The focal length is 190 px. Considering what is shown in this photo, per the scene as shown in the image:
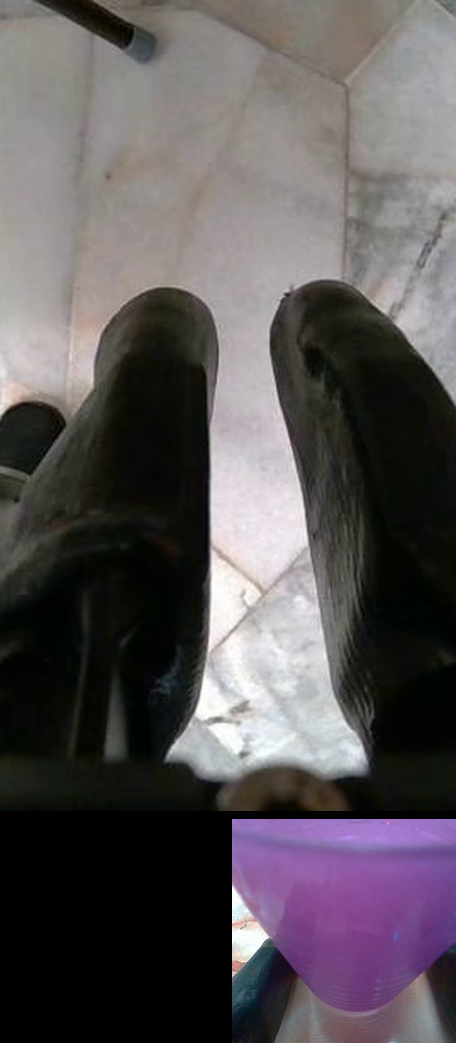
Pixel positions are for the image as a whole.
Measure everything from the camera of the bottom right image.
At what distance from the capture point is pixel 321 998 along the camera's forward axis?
9.5 cm

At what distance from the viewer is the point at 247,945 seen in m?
0.115

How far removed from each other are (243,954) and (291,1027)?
0.172 feet

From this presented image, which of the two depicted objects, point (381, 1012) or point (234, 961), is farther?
point (234, 961)

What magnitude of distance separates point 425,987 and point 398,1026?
0.079 ft

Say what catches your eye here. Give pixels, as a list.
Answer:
- purple cup (361, 922)

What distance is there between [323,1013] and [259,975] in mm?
38

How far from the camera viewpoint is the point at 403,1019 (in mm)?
84

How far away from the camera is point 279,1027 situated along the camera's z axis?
0.084 metres

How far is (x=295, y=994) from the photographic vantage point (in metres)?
0.094

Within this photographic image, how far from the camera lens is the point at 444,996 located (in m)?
0.072

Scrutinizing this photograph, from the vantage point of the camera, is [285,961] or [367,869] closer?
[285,961]

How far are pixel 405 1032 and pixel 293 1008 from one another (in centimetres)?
5.1

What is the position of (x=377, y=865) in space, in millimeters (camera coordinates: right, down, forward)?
(22, -43, 124)

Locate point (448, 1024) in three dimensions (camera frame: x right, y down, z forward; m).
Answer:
(0.046, 0.041, 0.082)

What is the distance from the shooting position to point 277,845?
129 mm

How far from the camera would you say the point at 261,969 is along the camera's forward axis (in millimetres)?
66

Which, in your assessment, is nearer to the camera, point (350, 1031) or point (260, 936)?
point (350, 1031)
